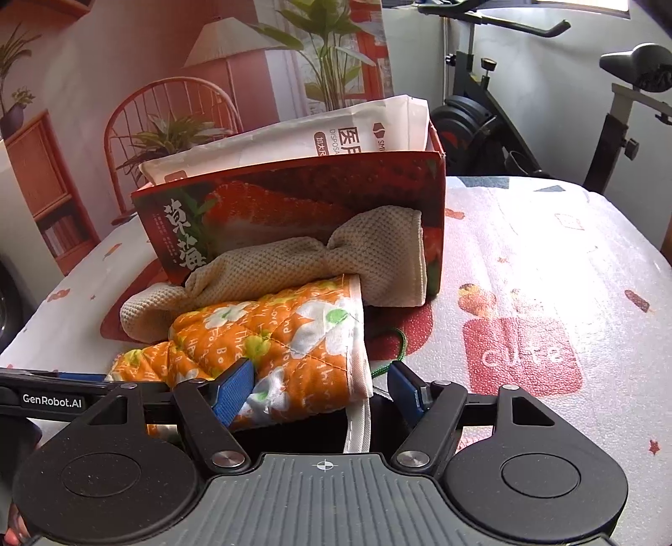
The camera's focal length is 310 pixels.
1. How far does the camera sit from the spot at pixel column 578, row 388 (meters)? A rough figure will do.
It's roughly 0.16 meters from the lens.
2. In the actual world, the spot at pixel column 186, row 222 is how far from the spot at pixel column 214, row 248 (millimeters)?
My estimate is 39 millimeters.
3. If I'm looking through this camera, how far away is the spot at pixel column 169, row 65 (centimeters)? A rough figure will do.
Its depth is about 61 centimeters.
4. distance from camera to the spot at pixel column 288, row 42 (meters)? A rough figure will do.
About 0.67 meters.
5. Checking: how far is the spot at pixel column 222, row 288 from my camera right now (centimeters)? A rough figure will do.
24 centimeters from the camera.
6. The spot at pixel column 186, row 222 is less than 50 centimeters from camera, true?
yep
